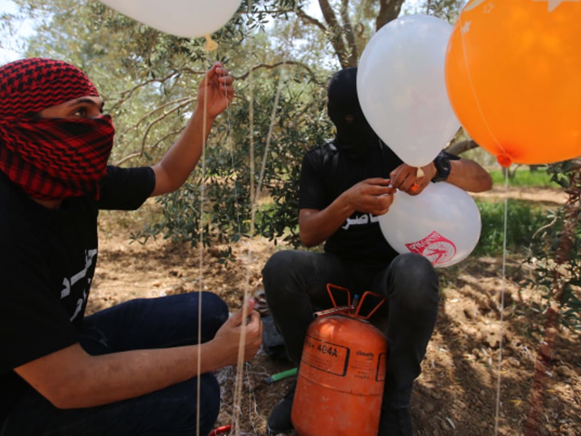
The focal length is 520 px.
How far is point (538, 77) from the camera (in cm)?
92.6
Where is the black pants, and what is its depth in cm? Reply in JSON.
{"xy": [389, 282], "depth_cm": 131.0}
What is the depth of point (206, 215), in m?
2.02
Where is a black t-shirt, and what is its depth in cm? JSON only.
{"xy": [334, 183], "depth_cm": 150.0}
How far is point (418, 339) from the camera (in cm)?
120.2
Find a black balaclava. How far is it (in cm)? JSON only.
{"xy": [349, 116], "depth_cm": 145.9}
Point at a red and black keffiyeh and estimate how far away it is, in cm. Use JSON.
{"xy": [44, 140], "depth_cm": 101.3}
